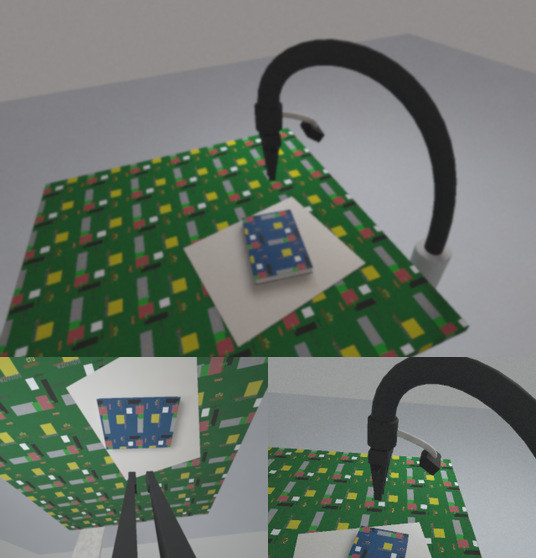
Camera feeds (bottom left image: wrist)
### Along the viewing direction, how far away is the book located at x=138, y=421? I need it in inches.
12.1 in

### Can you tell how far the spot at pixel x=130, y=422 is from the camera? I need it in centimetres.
30.7 cm

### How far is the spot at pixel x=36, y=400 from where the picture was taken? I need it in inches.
11.4 in

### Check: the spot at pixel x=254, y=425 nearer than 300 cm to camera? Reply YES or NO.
YES

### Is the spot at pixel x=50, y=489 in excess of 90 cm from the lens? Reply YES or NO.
NO

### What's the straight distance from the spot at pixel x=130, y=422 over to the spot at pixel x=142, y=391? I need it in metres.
0.089 m

